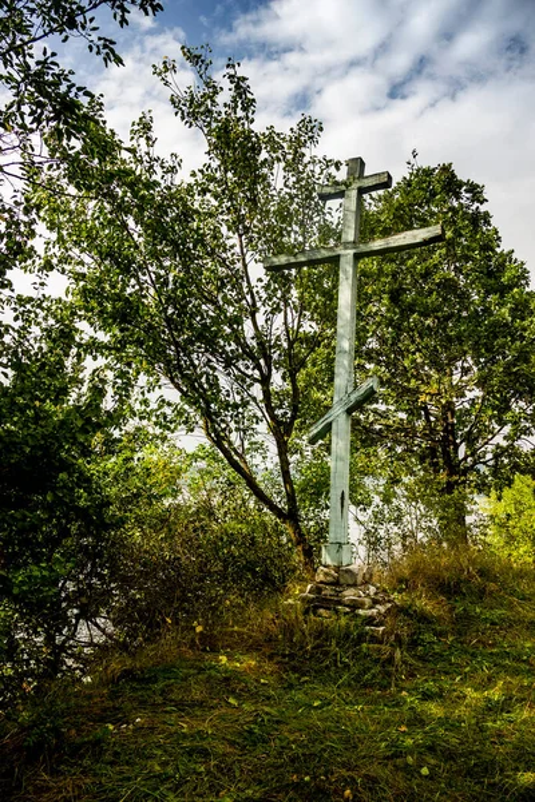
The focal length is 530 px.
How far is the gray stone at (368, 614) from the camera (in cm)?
515.6
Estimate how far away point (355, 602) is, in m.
5.25
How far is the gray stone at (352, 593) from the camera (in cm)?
534.0
